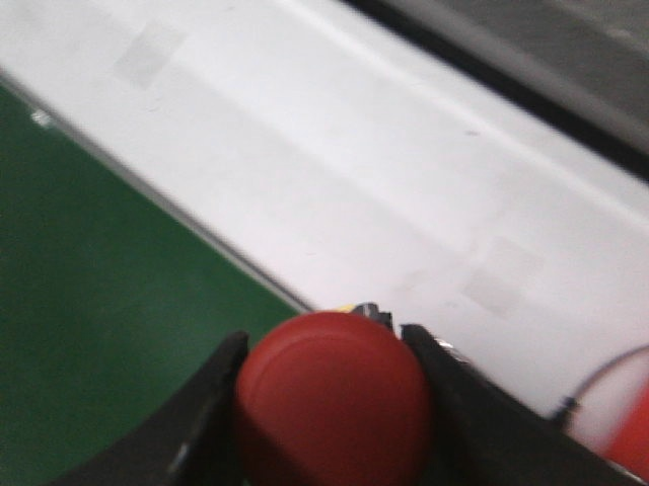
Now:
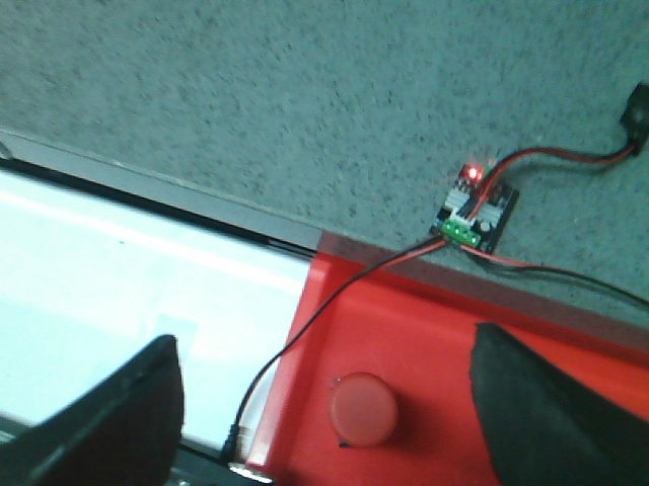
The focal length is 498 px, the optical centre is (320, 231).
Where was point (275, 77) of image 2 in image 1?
out of view
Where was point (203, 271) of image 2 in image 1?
[563, 200]
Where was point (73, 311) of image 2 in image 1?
[396, 201]
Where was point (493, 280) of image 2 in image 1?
out of view
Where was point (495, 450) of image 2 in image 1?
on the gripper
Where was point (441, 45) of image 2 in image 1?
out of view
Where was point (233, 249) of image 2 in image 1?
[609, 183]
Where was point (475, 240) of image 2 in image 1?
out of view
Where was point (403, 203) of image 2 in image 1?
out of view
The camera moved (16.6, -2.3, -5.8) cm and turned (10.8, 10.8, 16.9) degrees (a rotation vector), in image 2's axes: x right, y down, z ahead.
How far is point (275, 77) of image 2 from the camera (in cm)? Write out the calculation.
Match in image 1: out of view, so can't triangulate
Depth by eye ≈ 31.4 cm
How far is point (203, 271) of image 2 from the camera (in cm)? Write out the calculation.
Match in image 1: (563, 200)
Lens distortion: small
With the camera's turn undone = (563, 200) rotated by (-10.8, -10.8, -16.9) degrees = (451, 241)
Disparity in x = 451 − 203 = 248 px
Pixels from centre = 451 − 320 = 131 px
Depth = (focal length × move right − pixels from centre × move ahead) ÷ disparity = (498 × 16.6 − 131 × (-5.8)) ÷ 248 = (8266.8 − (-759.8)) ÷ 248 = 9026.6 ÷ 248 = 36.4 cm
